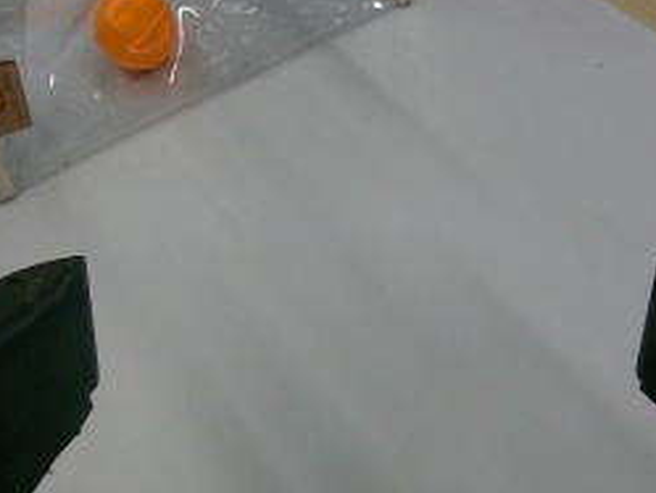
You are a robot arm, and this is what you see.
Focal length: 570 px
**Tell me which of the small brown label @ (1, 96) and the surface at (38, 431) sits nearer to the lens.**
The surface at (38, 431).

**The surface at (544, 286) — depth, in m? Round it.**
Estimated at 0.24 metres.

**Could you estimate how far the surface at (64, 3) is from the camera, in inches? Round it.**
Depth: 13 inches.

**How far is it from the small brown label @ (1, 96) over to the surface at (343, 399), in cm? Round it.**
roughly 18 centimetres

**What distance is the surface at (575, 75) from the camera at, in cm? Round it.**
Approximately 31 centimetres.

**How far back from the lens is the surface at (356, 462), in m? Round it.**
Looks like 0.20 metres.

